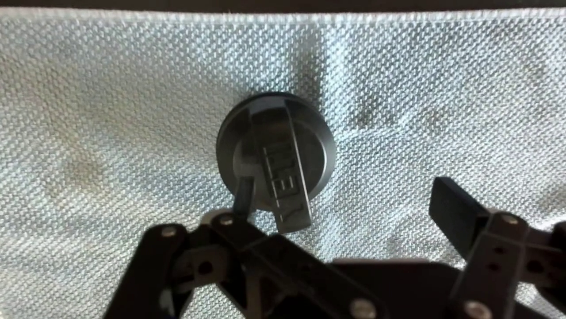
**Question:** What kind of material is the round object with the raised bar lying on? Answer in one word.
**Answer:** Fabric

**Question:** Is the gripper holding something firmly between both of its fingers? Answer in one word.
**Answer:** No

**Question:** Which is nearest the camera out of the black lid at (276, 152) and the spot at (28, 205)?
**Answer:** the black lid at (276, 152)

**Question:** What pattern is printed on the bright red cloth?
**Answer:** The cloth isn't red; it's pale grey or whitish.

